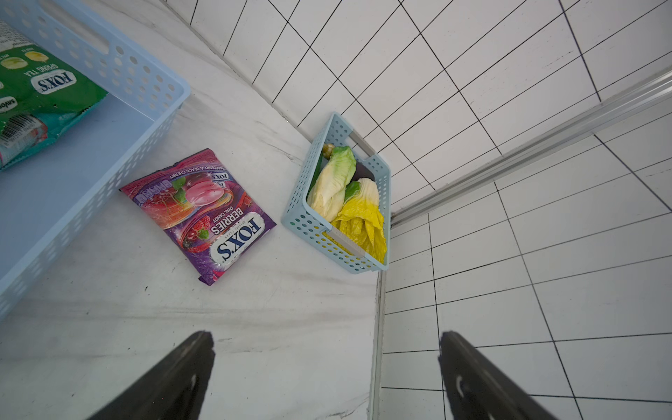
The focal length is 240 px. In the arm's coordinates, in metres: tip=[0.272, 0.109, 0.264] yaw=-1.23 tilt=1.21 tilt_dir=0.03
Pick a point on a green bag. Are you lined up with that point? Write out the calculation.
Green bag: pixel (47, 93)
Going straight down, the gripper lands at: (177, 375)
Offset right in the image ~ -0.212 m
Offset up in the image ~ 0.219 m
Image right, in the arm's axes = (cos(yaw), sin(yaw)) = (cos(-1.23), sin(-1.23)) = (0.334, -0.942)
Image up, in the arm's axes = (-sin(yaw), cos(yaw)) = (0.942, 0.334)
Move = offset right * image right + offset up * image up = -0.212 * (0.334, -0.942) + 0.219 * (0.942, 0.334) = (0.135, 0.273) m
Goal = tip + move = (0.272, 0.109) + (0.135, 0.273) = (0.407, 0.382) m
Distance to move = sqrt(0.135**2 + 0.273**2) = 0.305 m
Lined up (within 0.02 m)? 0.305 >= 0.02, so no
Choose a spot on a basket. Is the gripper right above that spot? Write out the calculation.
Basket: pixel (302, 219)
Going straight down, the gripper lands at: (177, 375)
Offset right in the image ~ 0.104 m
Offset up in the image ~ 0.205 m
Image right, in the arm's axes = (cos(yaw), sin(yaw)) = (cos(-1.23), sin(-1.23)) = (0.334, -0.942)
Image up, in the arm's axes = (-sin(yaw), cos(yaw)) = (0.942, 0.334)
Move = offset right * image right + offset up * image up = 0.104 * (0.334, -0.942) + 0.205 * (0.942, 0.334) = (0.228, -0.029) m
Goal = tip + move = (0.272, 0.109) + (0.228, -0.029) = (0.500, 0.080) m
Distance to move = sqrt(0.228**2 + (-0.029)**2) = 0.230 m
Lined up (within 0.02 m)? 0.230 >= 0.02, so no
